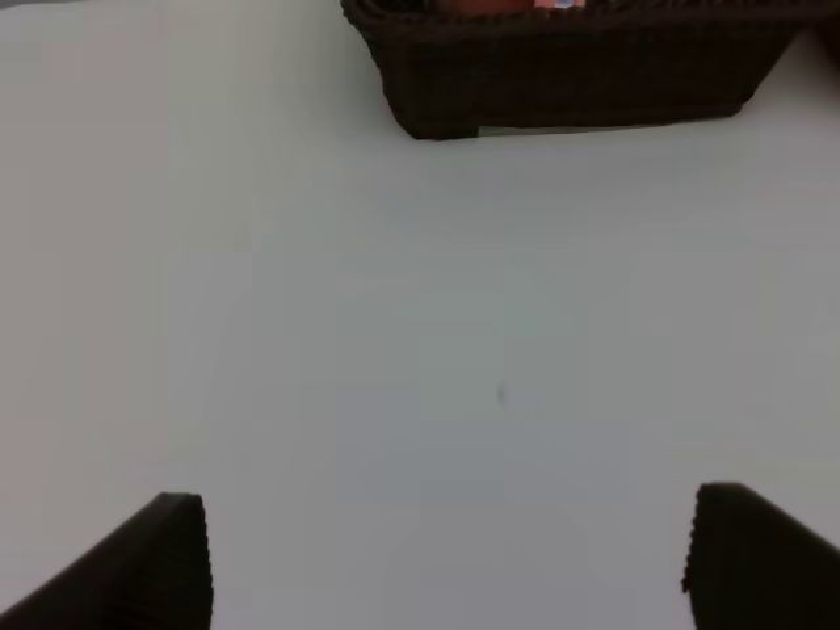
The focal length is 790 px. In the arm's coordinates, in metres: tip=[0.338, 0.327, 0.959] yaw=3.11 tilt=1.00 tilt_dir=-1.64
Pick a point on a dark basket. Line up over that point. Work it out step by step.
Dark basket: at (565, 72)
Spot straight below the gripper: below the image
Gap right in the image ≈ 0.094 m
Gap up in the image ≈ 0.348 m
Image right, in the arm's axes = (cos(yaw), sin(yaw)) = (cos(3.11), sin(3.11)) = (-1.000, 0.032)
Image up, in the arm's axes = (-sin(yaw), cos(yaw)) = (-0.032, -1.000)
Move = gap right * image right + gap up * image up = 0.094 * (-1.000, 0.032) + 0.348 * (-0.032, -1.000) = (-0.105, -0.345) m
New position = tip + move = (0.338, 0.327) + (-0.105, -0.345) = (0.233, -0.018) m
Distance to move = sqrt((-0.105)^2 + (-0.345)^2) = 0.361 m
Lined up before moving (within 0.02 m)? 0.361 >= 0.02, so no
